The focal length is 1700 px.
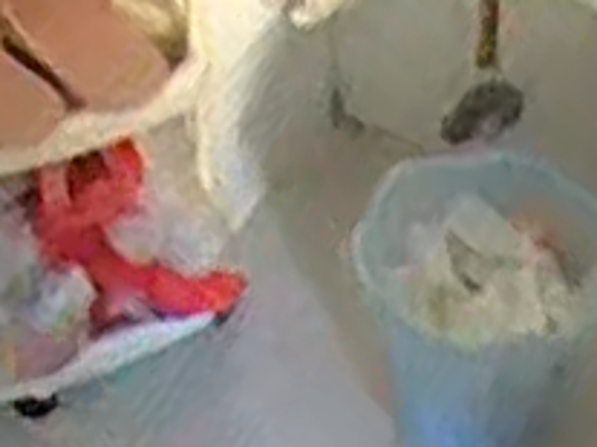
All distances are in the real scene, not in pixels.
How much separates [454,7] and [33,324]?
1.647 ft

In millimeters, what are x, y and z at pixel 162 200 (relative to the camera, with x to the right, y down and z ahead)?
(-118, -20, 1520)

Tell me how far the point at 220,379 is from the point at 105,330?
0.156 m

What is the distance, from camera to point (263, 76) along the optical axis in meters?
1.725

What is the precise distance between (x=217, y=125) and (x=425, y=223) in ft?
0.683

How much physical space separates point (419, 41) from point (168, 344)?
1.267 feet

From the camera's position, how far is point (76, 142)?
1366 millimetres

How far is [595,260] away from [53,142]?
486 millimetres

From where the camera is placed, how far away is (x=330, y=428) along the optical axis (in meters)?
1.694

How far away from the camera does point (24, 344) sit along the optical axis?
1537mm

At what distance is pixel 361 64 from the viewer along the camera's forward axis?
1.730 meters

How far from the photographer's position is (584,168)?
1686mm

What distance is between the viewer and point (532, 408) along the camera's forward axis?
1.458 meters

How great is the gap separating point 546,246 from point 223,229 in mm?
295

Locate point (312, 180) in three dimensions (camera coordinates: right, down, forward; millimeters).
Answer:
(15, -45, 1799)

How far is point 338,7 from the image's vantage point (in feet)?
5.491

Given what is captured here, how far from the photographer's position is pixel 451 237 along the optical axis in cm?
151.2

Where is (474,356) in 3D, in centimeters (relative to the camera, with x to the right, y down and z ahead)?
(15.0, 11.3, 144.6)
